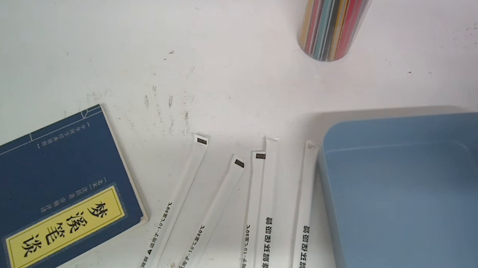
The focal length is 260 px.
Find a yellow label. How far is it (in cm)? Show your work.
Location: (66, 229)
Opposite edges: (55, 214), (71, 244)
Apparent size = sqrt((71 - 55)^2 + (244 - 214)^2) = 34 px
Actual size ≈ 3.0 cm
Depth = focal length * actual size / apparent size = 260 * 3.0 / 34 = 22.9 cm
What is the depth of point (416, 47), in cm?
32.9
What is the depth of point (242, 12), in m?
0.332
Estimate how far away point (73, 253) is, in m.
0.213
